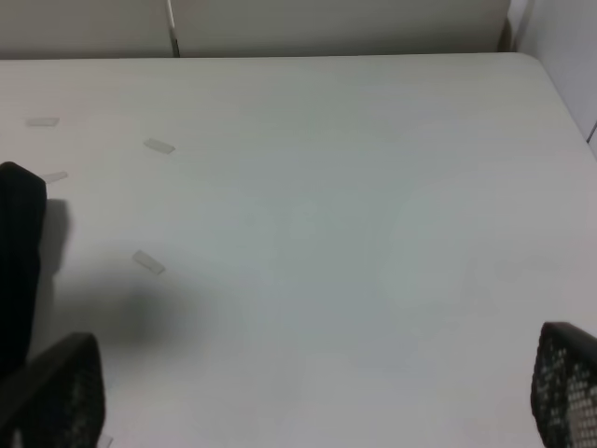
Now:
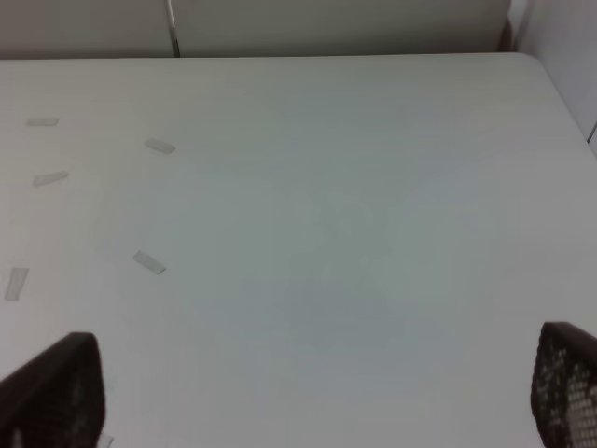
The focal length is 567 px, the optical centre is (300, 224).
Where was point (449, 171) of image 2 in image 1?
[449, 171]
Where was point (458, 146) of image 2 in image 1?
[458, 146]
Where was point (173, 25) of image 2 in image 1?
[172, 25]
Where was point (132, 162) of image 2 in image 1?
[132, 162]
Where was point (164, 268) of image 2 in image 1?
[164, 268]
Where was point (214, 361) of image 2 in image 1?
[213, 362]
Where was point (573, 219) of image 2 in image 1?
[573, 220]
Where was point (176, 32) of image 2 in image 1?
[176, 31]
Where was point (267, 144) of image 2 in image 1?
[266, 144]
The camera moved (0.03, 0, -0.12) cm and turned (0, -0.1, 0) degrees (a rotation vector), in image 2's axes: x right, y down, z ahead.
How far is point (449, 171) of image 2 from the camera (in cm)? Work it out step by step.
Same point in image 1: (449, 171)
Lens distortion: small
Without the rotation = (449, 171) rotated by (0, 0.1, 0) degrees = (450, 171)
Shift in x = 450 - 449 = 1 px, too small to triangulate
Depth by eye ≈ 54.2 cm
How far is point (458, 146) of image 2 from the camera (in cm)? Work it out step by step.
Same point in image 1: (458, 146)
Lens distortion: small
Without the rotation = (458, 146) rotated by (0, 0.1, 0) degrees = (459, 146)
Shift in x = 459 - 458 = 1 px, too small to triangulate
Depth by eye ≈ 56.5 cm
